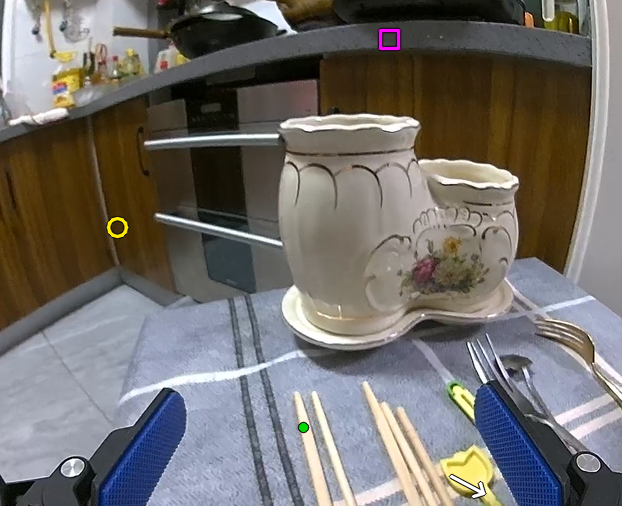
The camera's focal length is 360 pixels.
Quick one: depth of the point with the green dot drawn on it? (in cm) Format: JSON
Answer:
{"estimate_cm": 18.6}
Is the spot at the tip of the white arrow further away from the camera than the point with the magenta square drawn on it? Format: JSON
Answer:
{"estimate": false}
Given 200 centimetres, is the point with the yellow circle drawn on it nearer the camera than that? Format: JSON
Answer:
{"estimate": true}
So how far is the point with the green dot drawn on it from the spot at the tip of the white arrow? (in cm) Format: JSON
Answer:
{"estimate_cm": 10.5}
